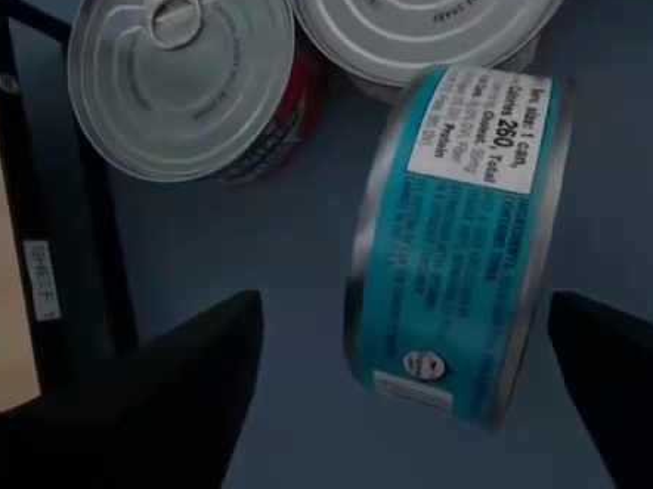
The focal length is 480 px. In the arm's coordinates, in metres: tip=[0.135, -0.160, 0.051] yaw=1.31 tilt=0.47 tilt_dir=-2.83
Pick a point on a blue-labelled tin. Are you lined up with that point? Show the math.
Blue-labelled tin: at (457, 245)
Spot straight below the gripper: (413, 306)
Error right in the image ≈ 0.011 m
Error up in the image ≈ 0.013 m
Image right, in the arm's axes = (cos(yaw), sin(yaw)) = (cos(1.31), sin(1.31)) = (0.258, 0.966)
Image up, in the arm's axes = (-sin(yaw), cos(yaw)) = (-0.966, 0.258)
Move = error right · image right + error up · image up = 0.011 · (0.258, 0.966) + 0.013 · (-0.966, 0.258) = (-0.010, 0.014) m
Goal = tip + move = (0.135, -0.160) + (-0.010, 0.014) = (0.125, -0.146) m
Distance to move = √((-0.010)² + 0.014²) = 0.017 m
Lined up (within 0.02 m)? 0.017 < 0.02, so yes
